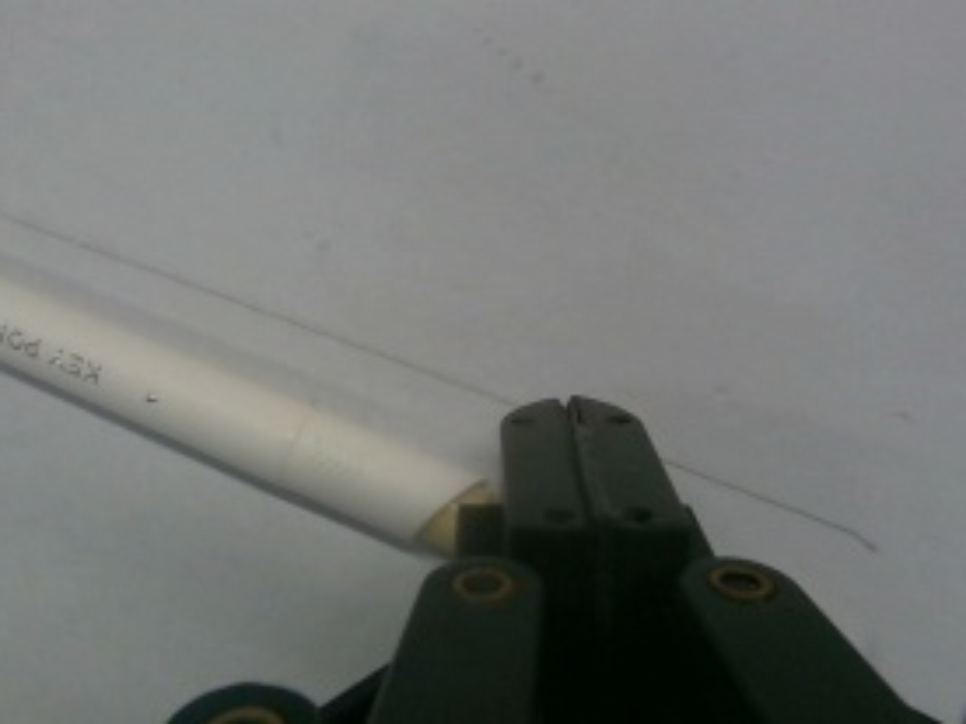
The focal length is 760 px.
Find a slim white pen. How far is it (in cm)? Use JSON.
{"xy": [264, 431], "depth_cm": 11.7}
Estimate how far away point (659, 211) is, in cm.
12.7
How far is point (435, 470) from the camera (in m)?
0.110
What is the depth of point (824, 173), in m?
0.125
